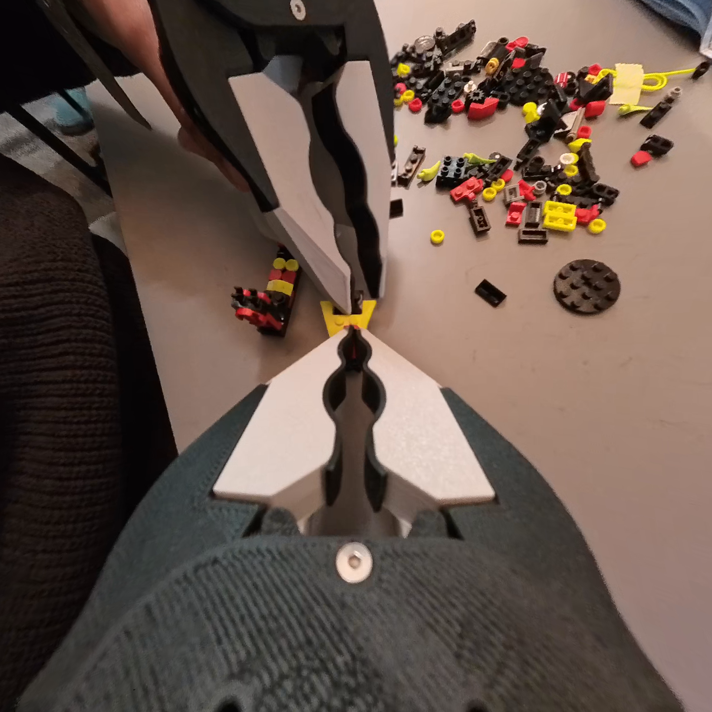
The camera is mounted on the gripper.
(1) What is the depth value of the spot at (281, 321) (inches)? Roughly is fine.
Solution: 7 inches.
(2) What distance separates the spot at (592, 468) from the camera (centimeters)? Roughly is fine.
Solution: 14 centimeters.
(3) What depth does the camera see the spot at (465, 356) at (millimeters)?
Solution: 167 millimeters.
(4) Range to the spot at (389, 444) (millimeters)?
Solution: 76 millimeters.
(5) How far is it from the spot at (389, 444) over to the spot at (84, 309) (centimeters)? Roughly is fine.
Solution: 17 centimeters.
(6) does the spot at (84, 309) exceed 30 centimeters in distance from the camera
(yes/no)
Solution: No.
